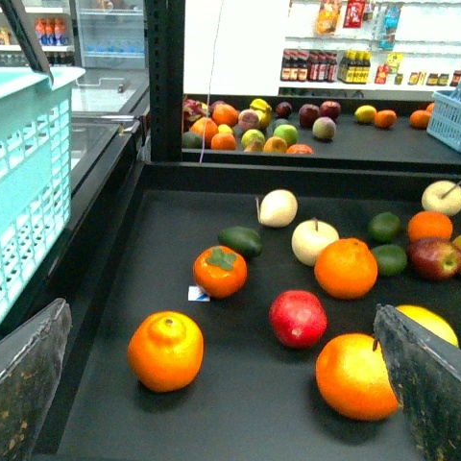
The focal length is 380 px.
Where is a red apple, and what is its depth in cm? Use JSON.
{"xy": [298, 317], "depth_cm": 51.8}
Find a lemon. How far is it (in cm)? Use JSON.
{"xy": [366, 112], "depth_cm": 159.1}
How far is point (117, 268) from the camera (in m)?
0.691
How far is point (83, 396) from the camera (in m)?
0.466
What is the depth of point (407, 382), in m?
0.086
